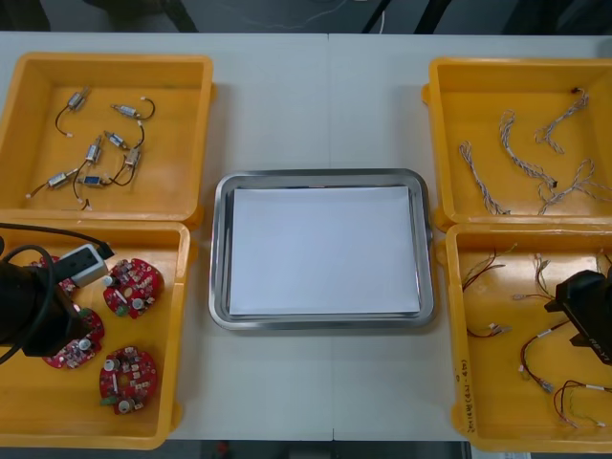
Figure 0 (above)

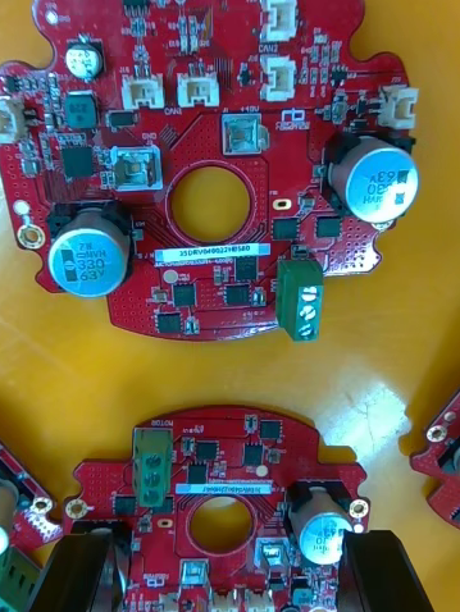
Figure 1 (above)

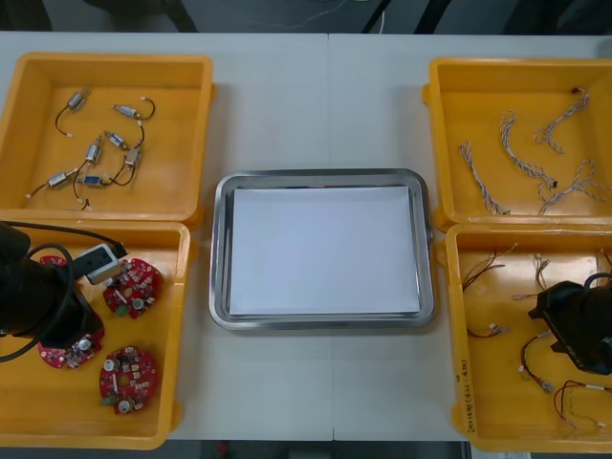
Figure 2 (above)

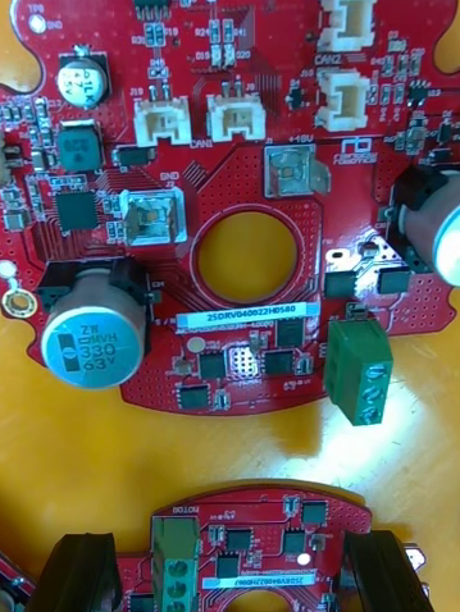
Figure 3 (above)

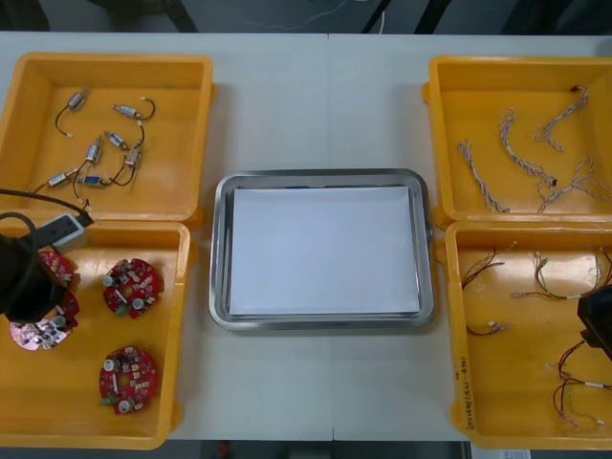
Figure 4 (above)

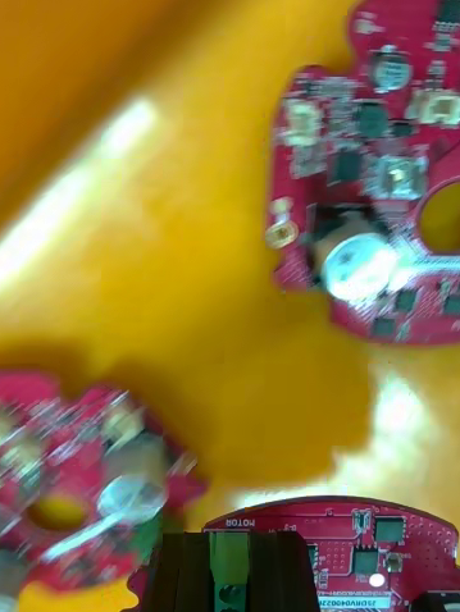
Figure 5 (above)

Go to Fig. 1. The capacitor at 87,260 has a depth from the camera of 10.3 centimeters.
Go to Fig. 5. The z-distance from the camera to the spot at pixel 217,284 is 12.9 centimeters.
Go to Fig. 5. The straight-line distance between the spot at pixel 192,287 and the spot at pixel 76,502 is 7.5 centimeters.
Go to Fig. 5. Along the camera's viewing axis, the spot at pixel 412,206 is 11.7 centimeters out.
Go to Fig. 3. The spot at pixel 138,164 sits 8.1 centimeters from the camera.
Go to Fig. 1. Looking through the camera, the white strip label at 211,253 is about 12.3 centimeters away.
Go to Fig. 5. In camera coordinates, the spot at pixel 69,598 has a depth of 17.1 centimeters.
